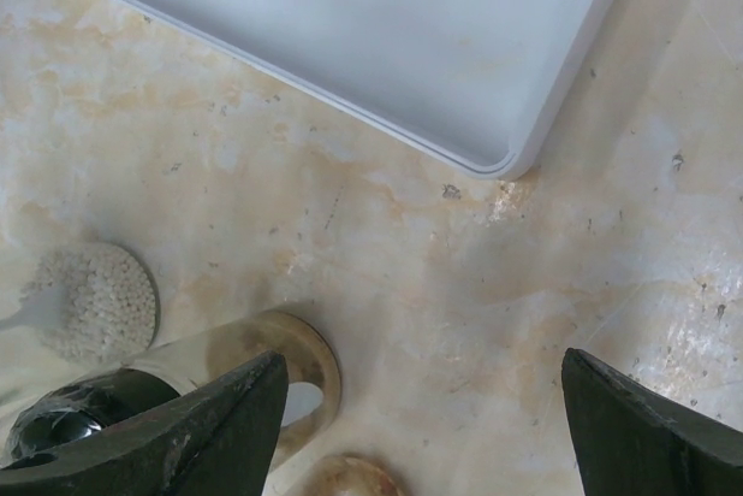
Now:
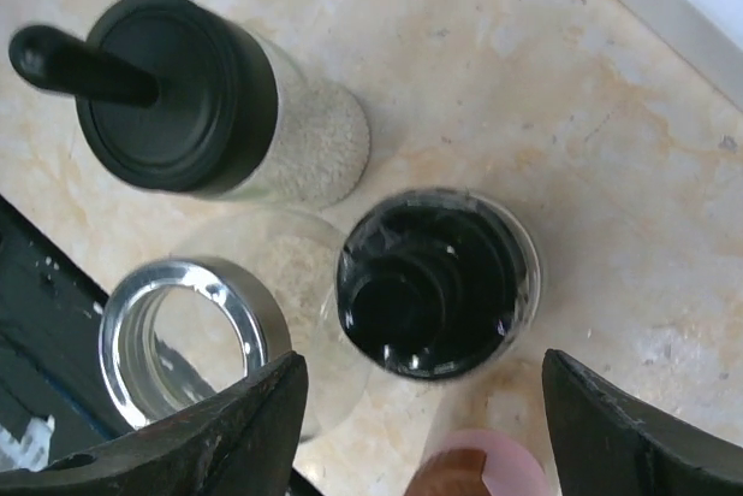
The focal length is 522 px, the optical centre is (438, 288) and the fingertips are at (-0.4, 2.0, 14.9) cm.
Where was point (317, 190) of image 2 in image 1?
[104, 354]
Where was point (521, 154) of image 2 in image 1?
[277, 258]
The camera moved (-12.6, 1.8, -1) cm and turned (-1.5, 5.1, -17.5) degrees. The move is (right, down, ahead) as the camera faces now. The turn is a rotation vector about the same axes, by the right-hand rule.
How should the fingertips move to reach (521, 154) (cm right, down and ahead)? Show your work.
Match in image 1: (277, 258)
Lens distortion: small
Without the rotation = (277, 258) rotated by (1.5, -5.1, 17.5) degrees = (244, 187)
Parallax in x = 244 - 521 = -277 px
Pixels from centre = 244 - 438 = -194 px
Depth = (focal length × move right - pixels from centre × move ahead) / parallax = (522 × (-12.6) - (-194) × (-1)) / (-277) = (-6577.2 - 194) / (-277) = -6771.2 / (-277) = 24.4 cm
Right of the camera = (x - centre x) × depth / focal length = (521 - 438) × 24.4 / 522 = 3.9 cm
Down from the camera = (y - centre y) × depth / focal length = (154 - 288) × 24.4 / 522 = -6.3 cm
Offset = (right, down, depth) - fingertips = (3.9, -6.3, 24.4) - (-0.4, 2.0, 14.9) = (4.3, -8.3, 9.5) cm
Between the fingers? no
